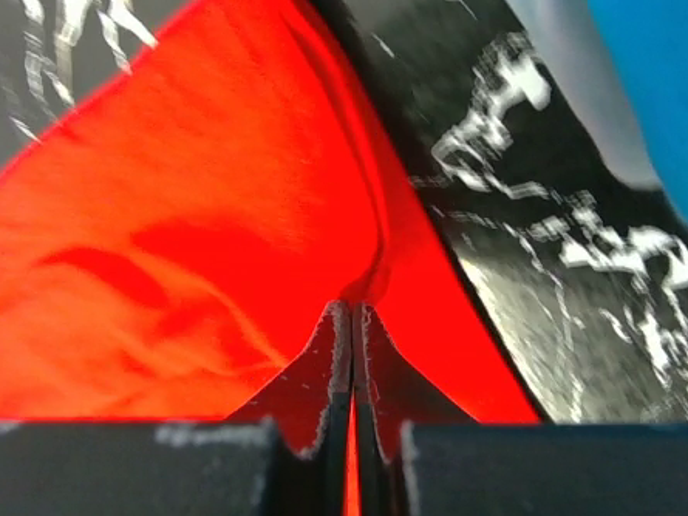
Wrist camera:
(1) Which sits closer to the camera, pixel (583, 65) or pixel (492, 397), in this frame? Reply in plain English.
Solution: Of pixel (583, 65) and pixel (492, 397), the camera is closer to pixel (583, 65).
(2) Which sits closer to the camera, pixel (684, 272) or pixel (313, 124), in this frame? Reply in plain English.
Solution: Of pixel (684, 272) and pixel (313, 124), the camera is closer to pixel (684, 272).
(3) Which sits closer to the camera, pixel (469, 291) or pixel (483, 13), in this frame? Reply in plain English.
Solution: Of pixel (469, 291) and pixel (483, 13), the camera is closer to pixel (483, 13).
(4) What's the straight distance from pixel (483, 13) over to pixel (600, 189), in centimeters? Roughly is fine. Reply in plain English.
Solution: distance from pixel (483, 13) to pixel (600, 189) is roughly 5 centimetres
